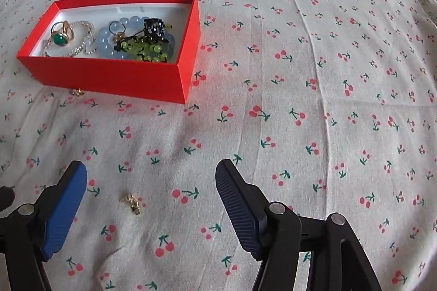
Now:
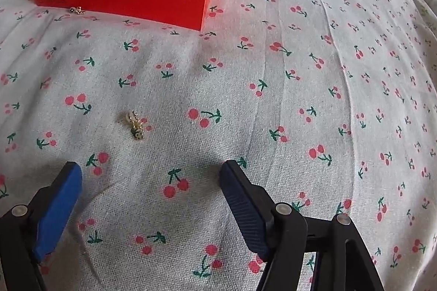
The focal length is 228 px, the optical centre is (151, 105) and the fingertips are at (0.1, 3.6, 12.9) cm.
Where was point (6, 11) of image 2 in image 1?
[17, 95]
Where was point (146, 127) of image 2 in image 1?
[142, 204]
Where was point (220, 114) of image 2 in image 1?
[197, 191]
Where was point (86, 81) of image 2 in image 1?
[94, 168]
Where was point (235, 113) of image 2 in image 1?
[211, 188]
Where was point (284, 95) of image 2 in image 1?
[257, 165]
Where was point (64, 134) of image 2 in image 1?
[82, 212]
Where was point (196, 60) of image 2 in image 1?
[178, 143]
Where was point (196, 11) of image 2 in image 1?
[177, 92]
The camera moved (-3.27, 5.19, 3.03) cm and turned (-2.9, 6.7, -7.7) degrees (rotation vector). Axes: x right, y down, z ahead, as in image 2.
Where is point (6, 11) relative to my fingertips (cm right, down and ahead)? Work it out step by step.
Same point in image 1: (17, 95)
Lens distortion: too large to triangulate
Depth by eye ≈ 19.5 cm
Right of the camera ≈ -15.7 cm
Down from the camera ≈ -10.1 cm
Offset = (right, down, depth) - fingertips = (-15.7, -10.1, 19.5) - (0.1, 3.6, 12.9) = (-15.8, -13.7, 6.6) cm
Between the fingers? no
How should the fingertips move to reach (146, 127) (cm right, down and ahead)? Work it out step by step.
Same point in image 1: (142, 204)
Lens distortion: too large to triangulate
Depth by eye ≈ 12.9 cm
Right of the camera = (x - centre x) · depth / focal length = (146 - 151) · 12.9 / 228 = -0.3 cm
Down from the camera = (y - centre y) · depth / focal length = (127 - 105) · 12.9 / 228 = 1.2 cm
Offset = (right, down, depth) - fingertips = (-0.3, 1.2, 12.9) - (0.1, 3.6, 12.9) = (-0.4, -2.4, 0.0) cm
Between the fingers? no
